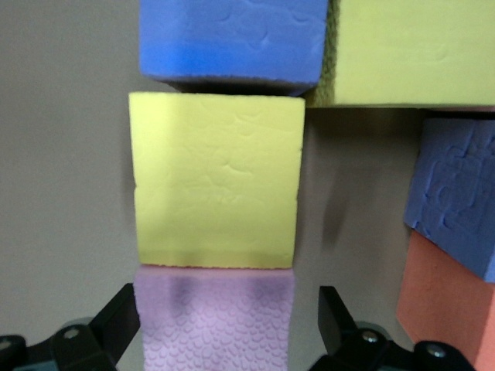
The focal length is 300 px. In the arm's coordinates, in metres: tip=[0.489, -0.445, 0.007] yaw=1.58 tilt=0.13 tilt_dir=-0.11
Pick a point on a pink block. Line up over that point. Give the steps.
Pink block: at (209, 318)
Spot straight below the gripper: (233, 287)
Gap right in the picture: about -0.004 m
Gap up in the picture: about 0.025 m, after correcting for the viewing angle (in raw pixels, the point is below the landing spot)
Picture right, in the arm's axes = (cos(yaw), sin(yaw)) = (cos(1.58), sin(1.58)) = (-0.009, 1.000)
Picture up, in the arm's axes = (-sin(yaw), cos(yaw)) = (-1.000, -0.009)
Move = gap right * picture right + gap up * picture up = -0.004 * (-0.009, 1.000) + 0.025 * (-1.000, -0.009) = (-0.025, -0.004) m
Target = tip + move = (0.489, -0.445) + (-0.025, -0.004) = (0.464, -0.449) m
Distance to move = sqrt((-0.025)^2 + (-0.004)^2) = 0.025 m
Already lined up (within 0.02 m)? 0.025 >= 0.02, so no
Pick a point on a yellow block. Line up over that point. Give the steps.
Yellow block: at (217, 158)
Spot straight below the gripper: (233, 287)
Gap right in the picture: about 0.002 m
Gap up in the picture: about 0.084 m
Picture right, in the arm's axes = (cos(yaw), sin(yaw)) = (cos(1.58), sin(1.58)) = (-0.009, 1.000)
Picture up, in the arm's axes = (-sin(yaw), cos(yaw)) = (-1.000, -0.009)
Move = gap right * picture right + gap up * picture up = 0.002 * (-0.009, 1.000) + 0.084 * (-1.000, -0.009) = (-0.084, 0.001) m
Target = tip + move = (0.489, -0.445) + (-0.084, 0.001) = (0.405, -0.444) m
Distance to move = sqrt((-0.084)^2 + 0.001^2) = 0.084 m
Already lined up (within 0.02 m)? 0.084 >= 0.02, so no
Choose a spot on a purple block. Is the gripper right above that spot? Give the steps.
Purple block: at (451, 204)
Spot straight below the gripper: (233, 287)
Gap right in the picture: about 0.101 m
Gap up in the picture: about 0.059 m
Picture right, in the arm's axes = (cos(yaw), sin(yaw)) = (cos(1.58), sin(1.58)) = (-0.009, 1.000)
Picture up, in the arm's axes = (-sin(yaw), cos(yaw)) = (-1.000, -0.009)
Move = gap right * picture right + gap up * picture up = 0.101 * (-0.009, 1.000) + 0.059 * (-1.000, -0.009) = (-0.060, 0.100) m
Target = tip + move = (0.489, -0.445) + (-0.060, 0.100) = (0.429, -0.345) m
Distance to move = sqrt((-0.060)^2 + 0.100^2) = 0.117 m
Lined up (within 0.02 m)? 0.117 >= 0.02, so no
